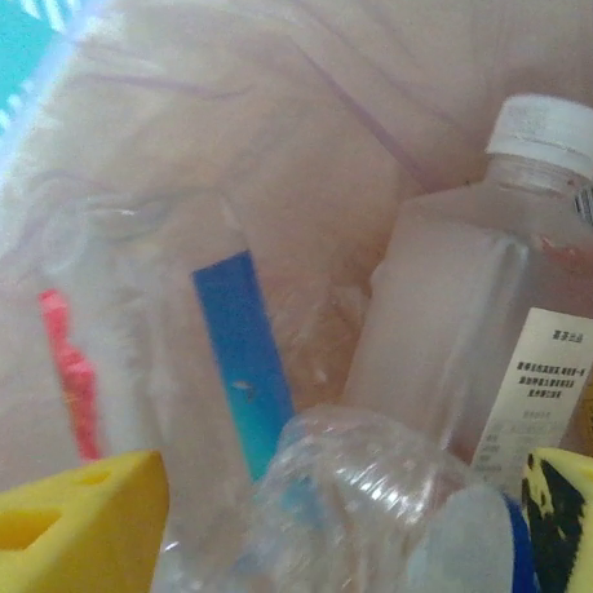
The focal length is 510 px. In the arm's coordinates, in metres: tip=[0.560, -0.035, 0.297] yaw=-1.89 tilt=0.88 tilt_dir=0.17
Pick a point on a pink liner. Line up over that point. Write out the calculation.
Pink liner: pixel (252, 89)
Where the gripper would land: (394, 469)
Error right in the image ≈ -0.040 m
Error up in the image ≈ 0.110 m
Image right, in the arm's axes = (cos(yaw), sin(yaw)) = (cos(-1.89), sin(-1.89)) = (-0.314, -0.949)
Image up, in the arm's axes = (-sin(yaw), cos(yaw)) = (0.949, -0.314)
Move = error right × image right + error up × image up = -0.040 × (-0.314, -0.949) + 0.110 × (0.949, -0.314) = (0.117, 0.003) m
Target = tip + move = (0.560, -0.035) + (0.117, 0.003) = (0.677, -0.032) m
Distance to move = √(0.117² + 0.003²) = 0.117 m
Already lined up (within 0.02 m)? 0.117 ≥ 0.02, so no
